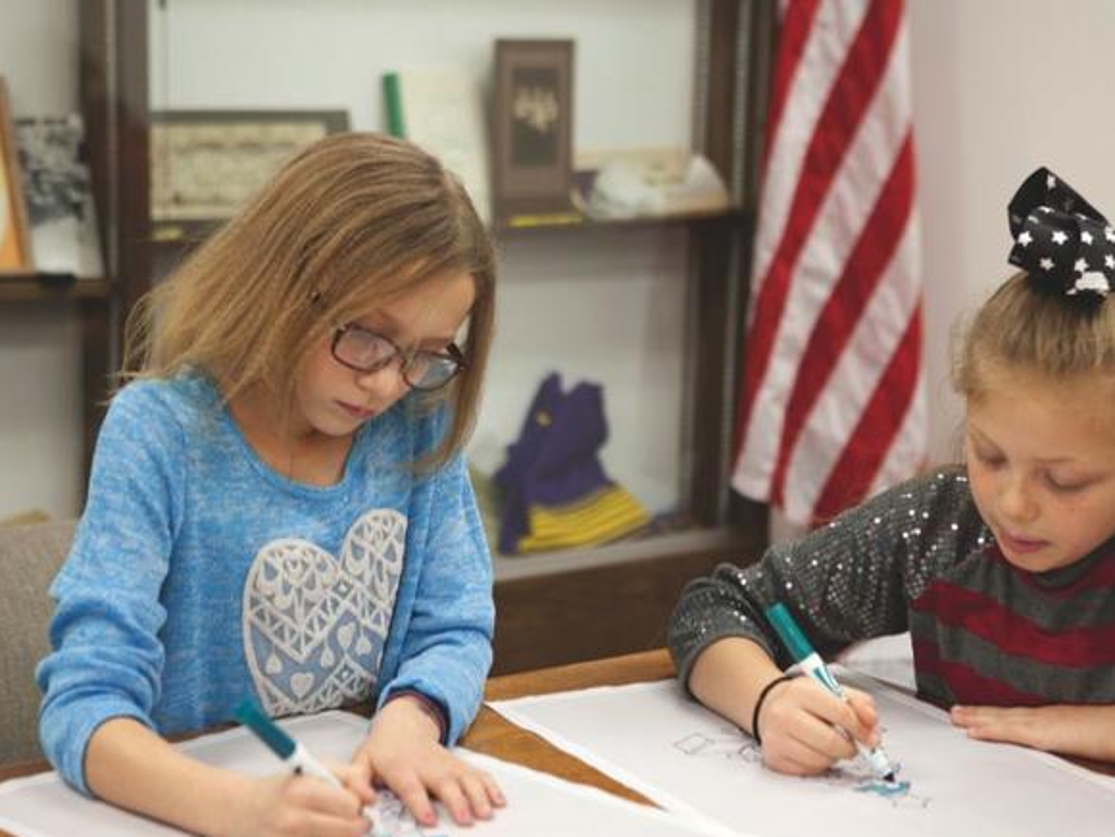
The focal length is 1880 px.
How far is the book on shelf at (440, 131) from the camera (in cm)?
364.5
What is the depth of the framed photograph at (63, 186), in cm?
318.4
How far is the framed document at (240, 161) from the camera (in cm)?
332.4
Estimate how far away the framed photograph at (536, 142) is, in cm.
373.8
